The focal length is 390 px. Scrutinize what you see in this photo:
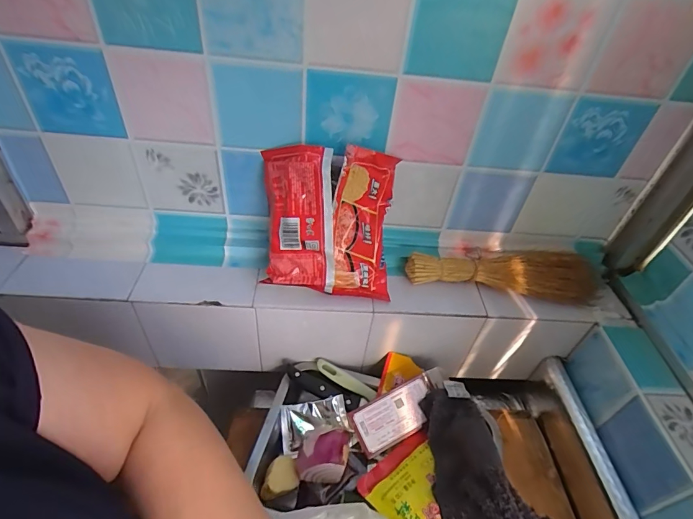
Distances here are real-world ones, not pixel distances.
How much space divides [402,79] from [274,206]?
0.666 feet

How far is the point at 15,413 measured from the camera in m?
0.21

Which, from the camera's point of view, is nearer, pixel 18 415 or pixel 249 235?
pixel 18 415

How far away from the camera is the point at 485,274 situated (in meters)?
0.53

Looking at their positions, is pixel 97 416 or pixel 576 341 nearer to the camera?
pixel 97 416

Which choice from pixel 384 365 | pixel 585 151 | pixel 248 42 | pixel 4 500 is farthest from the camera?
pixel 384 365

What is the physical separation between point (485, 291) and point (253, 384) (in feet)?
1.22

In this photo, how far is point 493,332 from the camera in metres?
0.53

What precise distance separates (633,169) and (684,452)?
32.4 centimetres

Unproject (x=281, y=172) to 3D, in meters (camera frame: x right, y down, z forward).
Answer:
(-0.076, -0.102, 0.458)

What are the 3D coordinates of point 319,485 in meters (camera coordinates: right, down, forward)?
(-0.033, 0.274, 0.474)

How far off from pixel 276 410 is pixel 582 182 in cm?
49.9

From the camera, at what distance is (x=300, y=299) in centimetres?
49.1

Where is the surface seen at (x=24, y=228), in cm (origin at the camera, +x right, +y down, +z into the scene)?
(-42.5, -4.1, 51.7)

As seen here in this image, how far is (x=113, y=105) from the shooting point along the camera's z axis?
0.43 m

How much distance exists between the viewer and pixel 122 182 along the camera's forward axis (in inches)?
19.63

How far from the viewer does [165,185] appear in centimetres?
50.1

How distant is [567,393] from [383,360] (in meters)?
0.25

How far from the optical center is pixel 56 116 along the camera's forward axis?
0.44 m

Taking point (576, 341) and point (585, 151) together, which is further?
point (576, 341)

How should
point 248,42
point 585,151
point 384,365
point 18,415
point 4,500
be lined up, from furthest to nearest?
point 384,365
point 585,151
point 248,42
point 18,415
point 4,500

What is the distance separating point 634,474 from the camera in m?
0.45

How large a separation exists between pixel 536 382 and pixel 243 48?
620 mm
